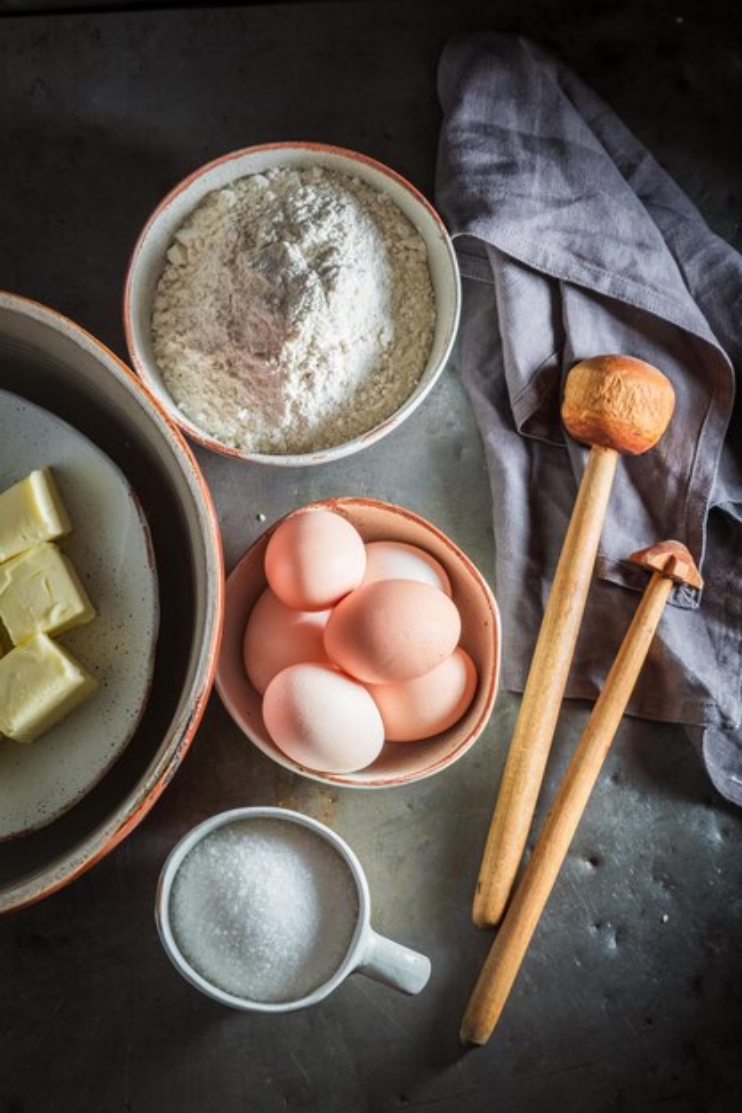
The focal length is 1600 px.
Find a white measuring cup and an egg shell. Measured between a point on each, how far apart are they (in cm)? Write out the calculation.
White measuring cup: at (362, 943), depth ≈ 67.6 cm
Egg shell: at (392, 632), depth ≈ 65.3 cm
Offset across the image ≈ 13.3 cm
Depth offset = 67.6 − 65.3 = 2.3 cm
Distance = √(offset across the image² + depth offset²) = √(13.3² + 2.3²) = 13.5 cm
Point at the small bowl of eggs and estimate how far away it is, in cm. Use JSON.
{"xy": [360, 644], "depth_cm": 65.6}
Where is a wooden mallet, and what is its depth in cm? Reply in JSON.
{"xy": [611, 431], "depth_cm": 70.8}
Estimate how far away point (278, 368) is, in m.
0.698
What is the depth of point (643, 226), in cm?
74.1
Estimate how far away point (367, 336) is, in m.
0.715
